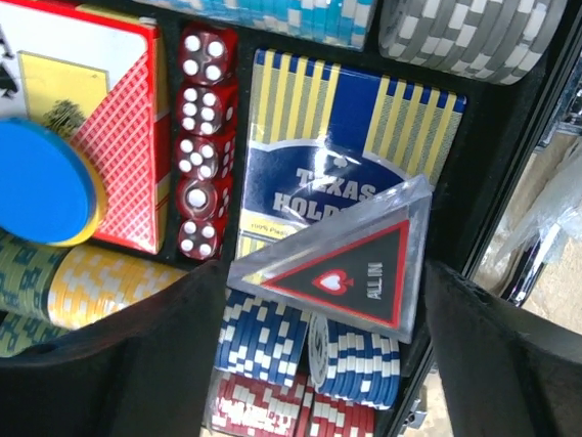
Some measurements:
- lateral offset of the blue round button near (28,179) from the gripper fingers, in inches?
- From here, 4.2 in to the left.
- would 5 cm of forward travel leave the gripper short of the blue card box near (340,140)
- Nope.
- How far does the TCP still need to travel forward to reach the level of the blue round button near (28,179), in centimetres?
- 3.0 cm.
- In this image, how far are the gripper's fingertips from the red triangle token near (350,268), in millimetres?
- Estimated at 11 mm.
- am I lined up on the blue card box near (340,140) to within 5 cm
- Yep.
